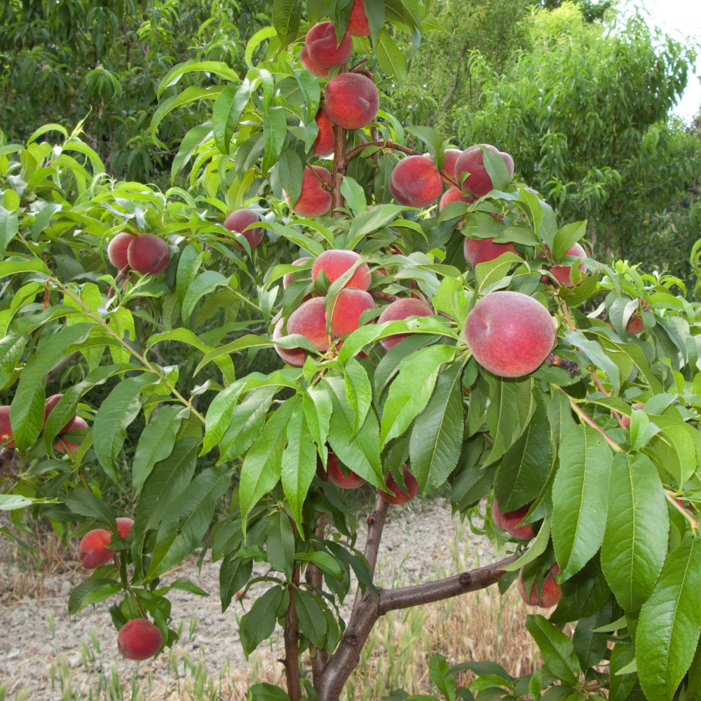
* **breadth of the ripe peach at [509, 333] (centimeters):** 7.2
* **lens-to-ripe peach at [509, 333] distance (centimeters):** 76.1
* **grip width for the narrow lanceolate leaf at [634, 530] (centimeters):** 4.7
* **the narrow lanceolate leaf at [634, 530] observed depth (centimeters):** 68.0
